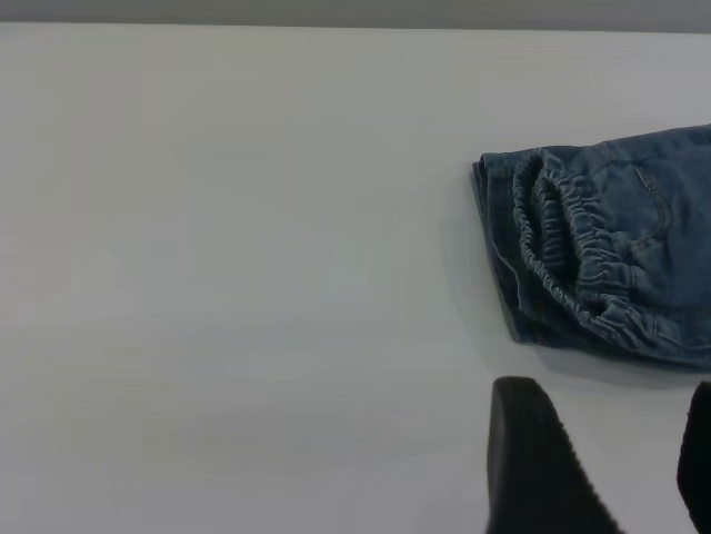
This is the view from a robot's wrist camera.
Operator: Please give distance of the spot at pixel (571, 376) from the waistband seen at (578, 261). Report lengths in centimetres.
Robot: 8.3 cm
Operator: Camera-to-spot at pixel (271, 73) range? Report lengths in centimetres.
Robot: 65.0 cm
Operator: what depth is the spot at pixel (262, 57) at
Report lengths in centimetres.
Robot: 66.4 cm
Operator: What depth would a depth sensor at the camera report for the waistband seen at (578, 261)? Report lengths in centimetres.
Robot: 49.0 cm
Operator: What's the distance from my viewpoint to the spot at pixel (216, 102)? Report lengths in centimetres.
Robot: 61.6 cm
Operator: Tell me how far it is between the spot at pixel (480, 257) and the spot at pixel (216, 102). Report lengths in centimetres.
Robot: 27.6 cm
